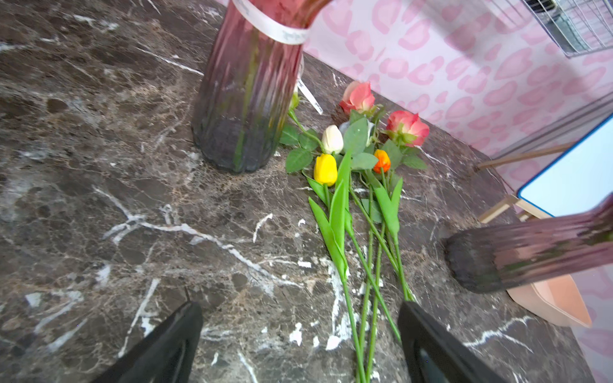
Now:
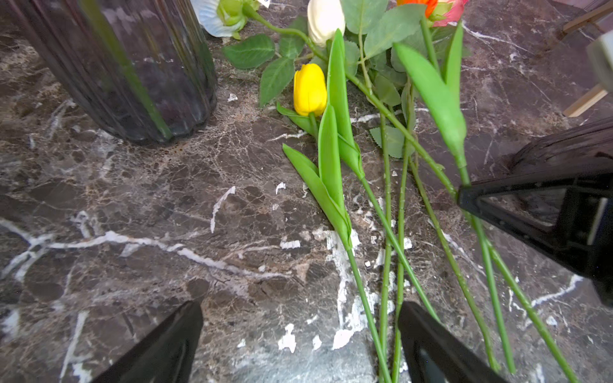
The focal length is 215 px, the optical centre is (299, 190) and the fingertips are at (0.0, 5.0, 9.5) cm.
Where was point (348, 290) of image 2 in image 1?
[340, 307]
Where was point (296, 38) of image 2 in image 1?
[312, 140]
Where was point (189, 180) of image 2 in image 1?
[243, 202]
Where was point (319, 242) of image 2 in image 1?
[323, 267]
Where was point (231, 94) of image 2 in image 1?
[276, 152]
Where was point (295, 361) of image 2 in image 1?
[300, 352]
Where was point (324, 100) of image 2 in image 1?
[335, 178]
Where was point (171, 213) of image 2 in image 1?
[228, 221]
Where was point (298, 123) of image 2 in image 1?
[314, 187]
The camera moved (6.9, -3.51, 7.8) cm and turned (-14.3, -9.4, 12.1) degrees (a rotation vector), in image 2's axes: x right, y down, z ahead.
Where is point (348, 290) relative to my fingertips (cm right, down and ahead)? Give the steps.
In image 1: (340, 307)
Lens distortion: small
With the camera's turn undone = (340, 307) rotated by (14.3, 9.4, -12.1) degrees = (390, 235)
Shift in y = 235 − 290 = -55 px
Pixels from centre = 235 − 190 = 45 px
Depth = (focal length × move down − pixels from centre × move ahead) ÷ shift = (215 × (-3.51) − 45 × 7.8) ÷ (-55) = (-754.65 − 351) ÷ (-55) = -1105.65 ÷ (-55) = 20.1 cm
Right of the camera ≈ 4.6 cm
Down from the camera ≈ 8.8 cm
From the fingertips = (right, down, depth) − fingertips = (4.6, 8.8, 20.1) − (0.0, 5.0, 9.5) = (4.6, 3.8, 10.6) cm
Is that point where the fingertips would close? no
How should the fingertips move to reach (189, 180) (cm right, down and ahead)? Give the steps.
In image 1: (243, 202)
Lens distortion: small
With the camera's turn undone = (243, 202) rotated by (14.3, 9.4, -12.1) degrees = (277, 156)
Shift in x = 277 − 189 = 88 px
Pixels from centre = 277 − 299 = -22 px
Depth = (focal length × move right − pixels from centre × move ahead) ÷ shift = (215 × 6.9 − (-22) × 7.8) ÷ 88 = (1483.5 − (-171.6)) ÷ 88 = 1655.1 ÷ 88 = 18.8 cm
Right of the camera = (x − centre x) × depth ÷ focal length = (189 − 299) × 18.8 ÷ 215 = -9.6 cm
Down from the camera = (y − centre y) × depth ÷ focal length = (180 − 190) × 18.8 ÷ 215 = -0.9 cm
From the fingertips = (right, down, depth) − fingertips = (-9.6, -0.9, 18.8) − (0.0, 5.0, 9.5) = (-9.6, -5.9, 9.3) cm
Is that point where the fingertips would close? no
